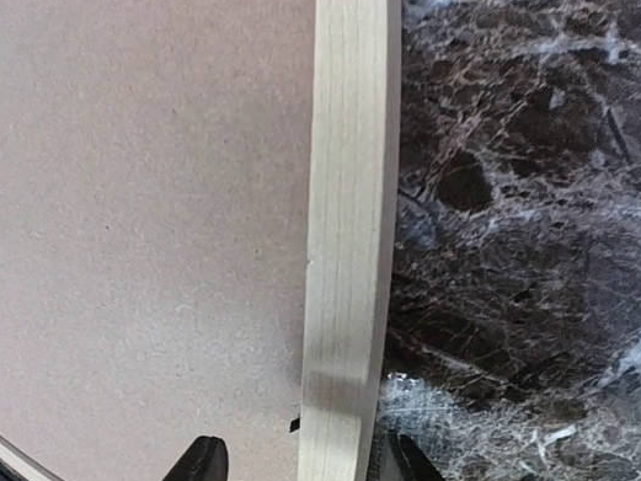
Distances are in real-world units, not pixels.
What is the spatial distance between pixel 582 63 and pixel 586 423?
0.365 feet

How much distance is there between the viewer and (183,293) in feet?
0.412

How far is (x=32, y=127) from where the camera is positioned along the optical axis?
140 millimetres

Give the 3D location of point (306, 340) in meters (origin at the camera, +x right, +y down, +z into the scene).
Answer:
(-0.003, 0.026, 0.109)

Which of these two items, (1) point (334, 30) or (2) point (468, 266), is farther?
(2) point (468, 266)

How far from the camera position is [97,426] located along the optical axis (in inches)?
5.99

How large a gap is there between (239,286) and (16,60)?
146 millimetres

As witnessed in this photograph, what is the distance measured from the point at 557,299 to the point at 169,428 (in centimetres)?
13.9

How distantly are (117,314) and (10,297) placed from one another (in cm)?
7.9

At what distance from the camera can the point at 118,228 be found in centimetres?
13.0

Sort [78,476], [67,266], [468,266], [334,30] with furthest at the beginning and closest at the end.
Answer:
1. [78,476]
2. [67,266]
3. [468,266]
4. [334,30]

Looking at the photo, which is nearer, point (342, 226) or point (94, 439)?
point (342, 226)

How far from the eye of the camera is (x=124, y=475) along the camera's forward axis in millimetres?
154

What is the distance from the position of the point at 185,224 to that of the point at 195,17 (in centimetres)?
6.3

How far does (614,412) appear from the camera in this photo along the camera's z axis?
107 mm

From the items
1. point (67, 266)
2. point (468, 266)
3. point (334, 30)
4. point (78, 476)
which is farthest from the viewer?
point (78, 476)

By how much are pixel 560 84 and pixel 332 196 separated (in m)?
0.073

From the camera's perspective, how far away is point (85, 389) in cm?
15.0

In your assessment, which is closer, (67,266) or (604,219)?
(604,219)

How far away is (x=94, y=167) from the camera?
5.12 inches

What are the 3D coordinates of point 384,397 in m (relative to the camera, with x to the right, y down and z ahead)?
(0.021, 0.052, 0.132)

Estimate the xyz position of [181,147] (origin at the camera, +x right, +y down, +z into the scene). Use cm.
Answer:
(-4.1, -2.8, 11.8)

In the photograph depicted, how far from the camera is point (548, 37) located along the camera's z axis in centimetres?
9.9
